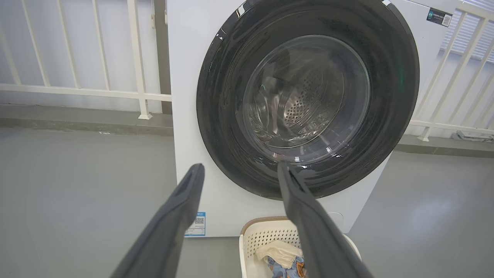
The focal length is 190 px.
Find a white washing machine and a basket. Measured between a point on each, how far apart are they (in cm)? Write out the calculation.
White washing machine: pixel (297, 72), depth: about 40.2 cm
Basket: pixel (264, 230), depth: about 50.1 cm
Difference in the image plane: about 39.1 cm
Depth difference = 50.1 - 40.2 = 9.9 cm
Distance = sqrt(difference in the image plane^2 + depth difference^2) = sqrt(39.1^2 + 9.9^2) = 40.3 cm
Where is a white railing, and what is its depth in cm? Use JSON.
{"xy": [141, 95], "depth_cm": 102.6}
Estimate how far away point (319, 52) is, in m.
0.375
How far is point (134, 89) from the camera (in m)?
1.044
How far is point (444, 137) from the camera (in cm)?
138.5
